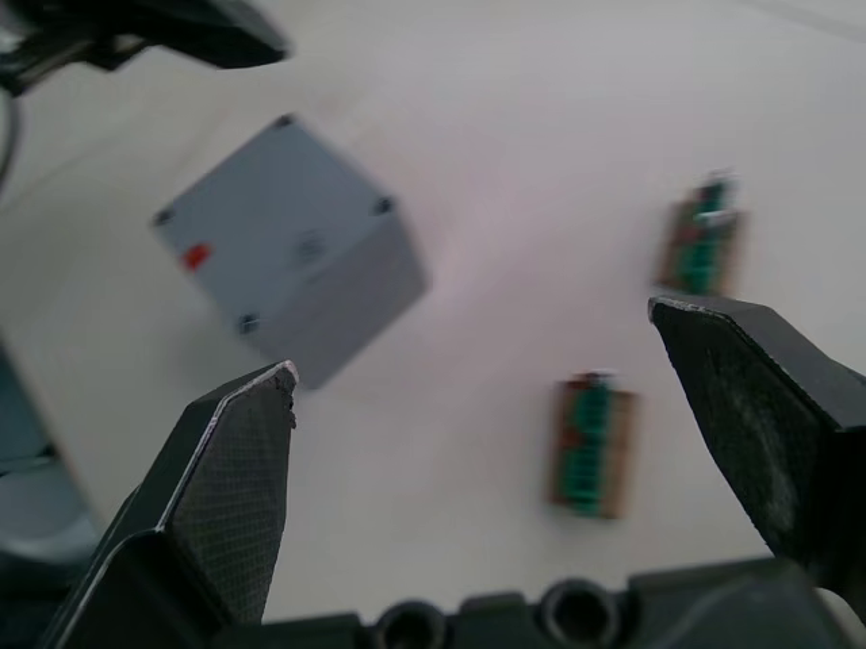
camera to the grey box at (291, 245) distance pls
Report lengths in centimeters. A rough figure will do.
17
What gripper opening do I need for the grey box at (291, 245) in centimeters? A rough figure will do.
7
